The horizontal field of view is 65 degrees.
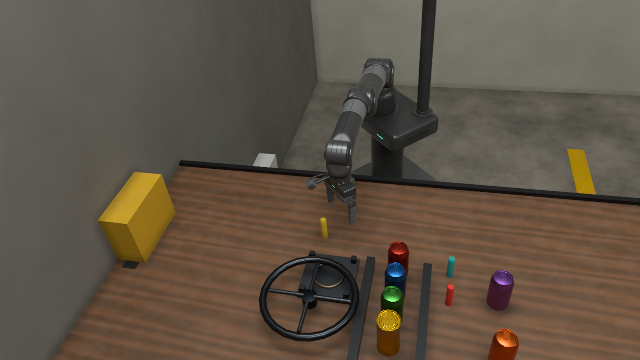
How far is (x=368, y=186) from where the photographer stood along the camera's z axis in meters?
1.81

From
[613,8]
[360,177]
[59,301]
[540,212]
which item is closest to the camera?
[59,301]

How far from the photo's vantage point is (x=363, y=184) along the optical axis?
5.961 feet

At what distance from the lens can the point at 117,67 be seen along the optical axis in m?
1.55

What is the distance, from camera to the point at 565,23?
338.5cm

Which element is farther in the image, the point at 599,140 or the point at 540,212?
the point at 599,140

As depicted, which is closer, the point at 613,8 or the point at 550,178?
the point at 550,178

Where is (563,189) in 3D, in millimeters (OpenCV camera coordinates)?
(1430, 56, 2946)

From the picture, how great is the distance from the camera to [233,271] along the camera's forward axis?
1561mm

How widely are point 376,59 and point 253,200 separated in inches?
32.24

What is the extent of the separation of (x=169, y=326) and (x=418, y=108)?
4.457 feet

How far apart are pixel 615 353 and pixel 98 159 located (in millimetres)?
1510

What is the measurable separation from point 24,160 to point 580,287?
4.962 ft

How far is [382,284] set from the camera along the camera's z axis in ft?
4.85

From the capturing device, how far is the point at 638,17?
3261 millimetres

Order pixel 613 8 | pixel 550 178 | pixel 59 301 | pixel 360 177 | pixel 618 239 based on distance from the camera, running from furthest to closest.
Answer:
pixel 613 8 > pixel 550 178 > pixel 360 177 > pixel 618 239 > pixel 59 301

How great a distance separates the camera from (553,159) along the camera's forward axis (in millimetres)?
3154

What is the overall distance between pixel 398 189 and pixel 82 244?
103.4 centimetres

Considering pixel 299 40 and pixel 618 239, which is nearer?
pixel 618 239

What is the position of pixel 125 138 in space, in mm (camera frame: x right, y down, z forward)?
(-629, -134, 1623)

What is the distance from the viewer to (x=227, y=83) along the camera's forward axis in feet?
7.76

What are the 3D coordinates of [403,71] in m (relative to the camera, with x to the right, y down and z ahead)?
(0.646, -0.840, 3.884)

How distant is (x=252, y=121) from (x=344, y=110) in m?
1.22
